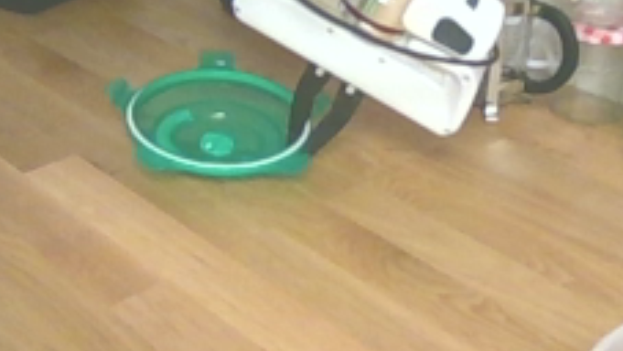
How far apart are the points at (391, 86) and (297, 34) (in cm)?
8.1
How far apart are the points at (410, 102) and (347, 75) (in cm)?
5.3
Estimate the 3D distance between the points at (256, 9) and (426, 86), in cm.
14.3
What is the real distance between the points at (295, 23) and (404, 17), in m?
0.101
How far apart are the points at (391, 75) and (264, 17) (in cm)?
10.7
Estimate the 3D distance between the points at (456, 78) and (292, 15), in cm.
13.3
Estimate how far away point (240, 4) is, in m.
0.823
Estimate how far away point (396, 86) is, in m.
0.809
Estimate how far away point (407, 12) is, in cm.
74.6
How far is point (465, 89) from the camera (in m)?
0.781
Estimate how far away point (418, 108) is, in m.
0.812
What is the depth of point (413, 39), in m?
0.771
